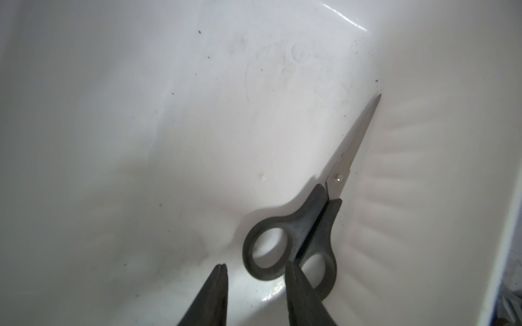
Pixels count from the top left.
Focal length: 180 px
The horizontal offset in the image from the tool tip to the scissors is 3.1 centimetres right.
Ignoring sideways offset, the scissors are ahead of the fingertips along the gripper's pointing direction by 2.5 centimetres.
